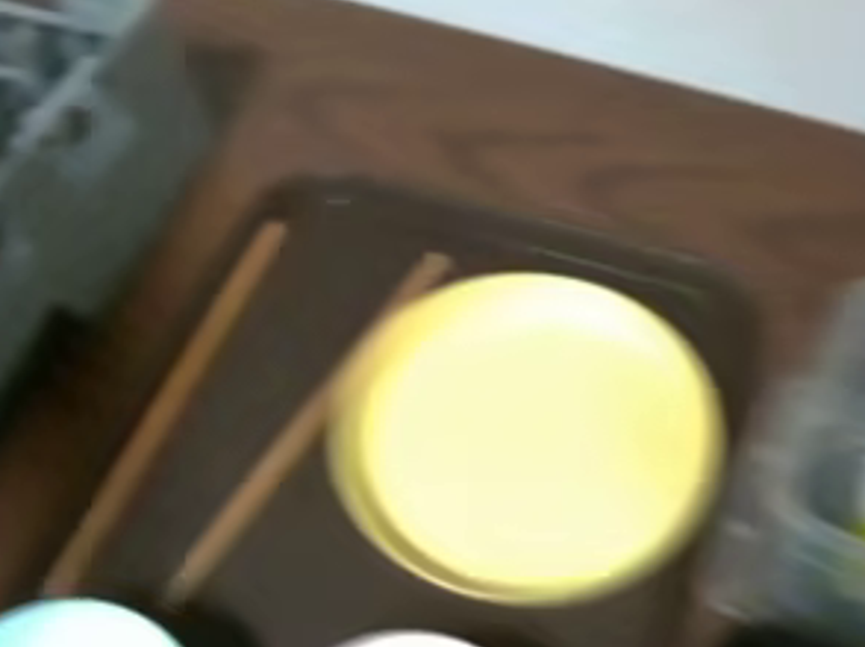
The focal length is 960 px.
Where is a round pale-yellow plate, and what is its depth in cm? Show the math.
Location: (525, 442)
Edges: (330, 438), (722, 438)
Apparent size = 722 - 330 = 392 px
Actual size ≈ 19.1 cm
Depth = focal length × actual size / apparent size = 960 × 19.1 / 392 = 46.8 cm
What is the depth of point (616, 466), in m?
0.474
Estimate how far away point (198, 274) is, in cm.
54.4
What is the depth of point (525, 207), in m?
0.570
